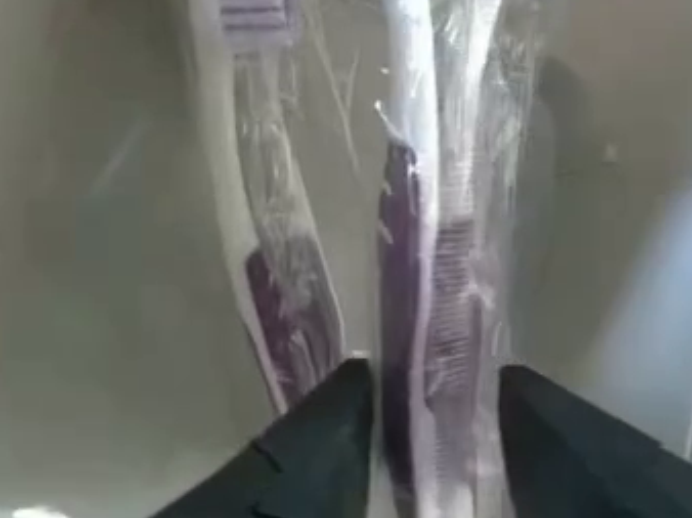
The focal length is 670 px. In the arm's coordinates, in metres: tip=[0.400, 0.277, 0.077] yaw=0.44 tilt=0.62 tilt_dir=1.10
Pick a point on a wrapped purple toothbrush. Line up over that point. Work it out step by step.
Wrapped purple toothbrush: at (408, 279)
Spot straight below the gripper: (437, 390)
Offset right in the image ~ -0.013 m
Offset up in the image ~ 0.018 m
Image right, in the arm's axes = (cos(yaw), sin(yaw)) = (cos(0.44), sin(0.44)) = (0.905, 0.426)
Image up, in the arm's axes = (-sin(yaw), cos(yaw)) = (-0.426, 0.905)
Move = offset right * image right + offset up * image up = -0.013 * (0.905, 0.426) + 0.018 * (-0.426, 0.905) = (-0.019, 0.011) m
Goal = tip + move = (0.400, 0.277) + (-0.019, 0.011) = (0.381, 0.288) m
Length of the move = sqrt((-0.019)**2 + 0.011**2) = 0.022 m
Lined up before moving (within 0.02 m)? 0.022 >= 0.02, so no
